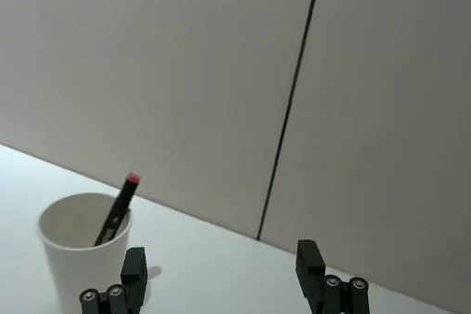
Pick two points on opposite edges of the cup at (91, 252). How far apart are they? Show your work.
Physical size ≈ 7.6 cm
Edge pixels: (48, 266), (128, 242)
Size in the image = √((128 - 48)² + (266 - 242)²) = 84 px
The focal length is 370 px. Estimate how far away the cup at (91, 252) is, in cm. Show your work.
Depth = focal length · physical size / size in the image = 370 · 7.6 / 84 = 33.5 cm
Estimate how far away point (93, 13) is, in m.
0.480
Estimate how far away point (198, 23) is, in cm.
43.0
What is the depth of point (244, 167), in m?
0.485
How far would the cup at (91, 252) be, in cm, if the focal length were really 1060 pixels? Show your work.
Depth = focal length · physical size / size in the image = 1060 · 7.6 / 84 = 95.9 cm
